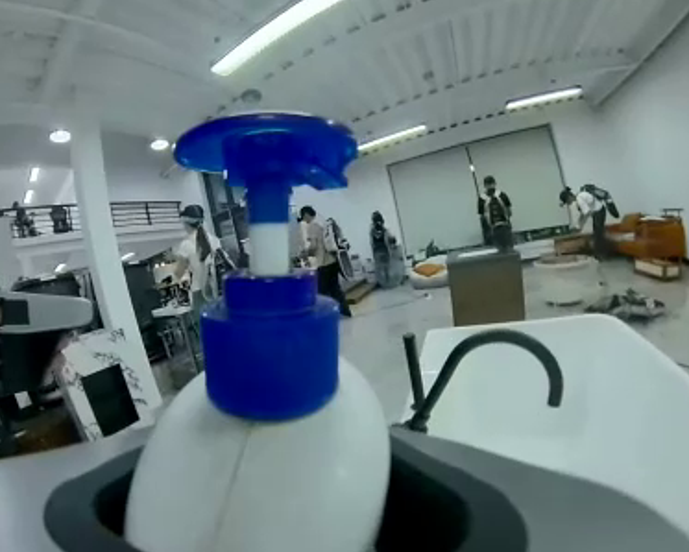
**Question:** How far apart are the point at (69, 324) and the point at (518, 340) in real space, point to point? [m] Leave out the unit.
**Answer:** 0.59

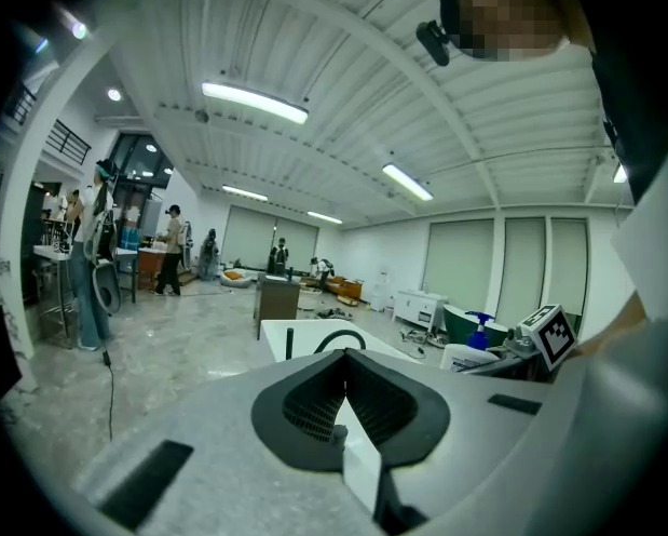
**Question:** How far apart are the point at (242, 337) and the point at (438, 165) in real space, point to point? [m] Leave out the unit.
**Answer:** 3.75

